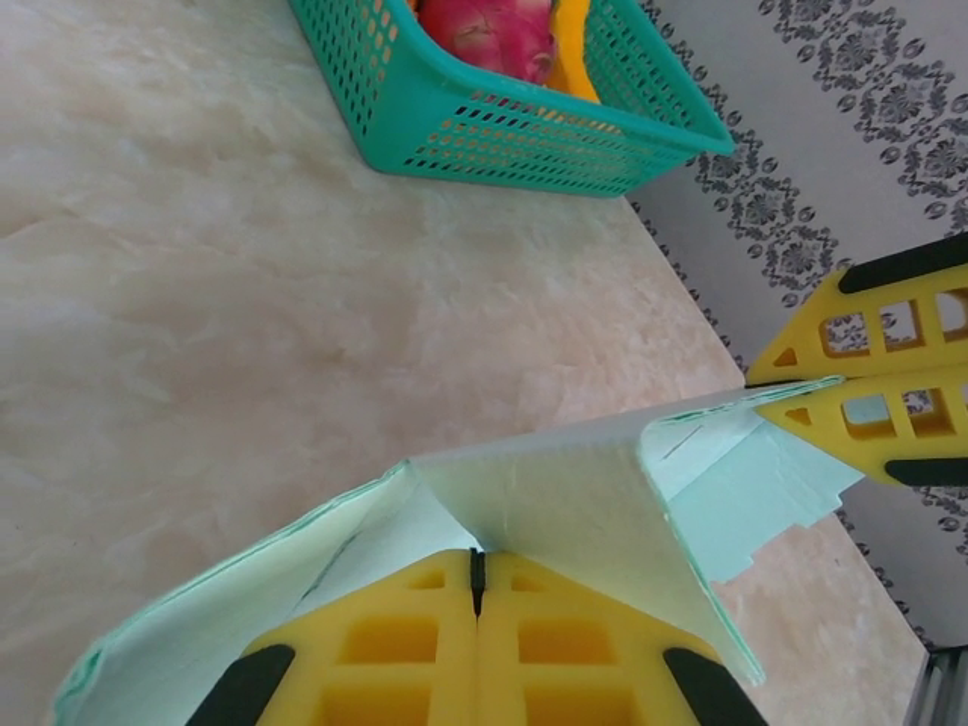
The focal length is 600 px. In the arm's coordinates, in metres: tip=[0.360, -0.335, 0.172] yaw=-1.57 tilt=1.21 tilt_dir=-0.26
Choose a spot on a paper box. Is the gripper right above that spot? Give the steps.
Paper box: at (560, 501)
Where the gripper would land: (208, 711)
Offset right in the image ≈ 0.001 m
Offset up in the image ≈ 0.007 m
Image right, in the arm's axes = (cos(yaw), sin(yaw)) = (cos(-1.57), sin(-1.57)) = (0.001, -1.000)
Image up, in the arm's axes = (-sin(yaw), cos(yaw)) = (1.000, 0.001)
Move = offset right · image right + offset up · image up = 0.001 · (0.001, -1.000) + 0.007 · (1.000, 0.001) = (0.007, -0.001) m
Goal = tip + move = (0.360, -0.335) + (0.007, -0.001) = (0.367, -0.336) m
Length of the move = √(0.007² + (-0.001)²) = 0.007 m
Lined up (within 0.02 m)? 0.007 < 0.02, so yes
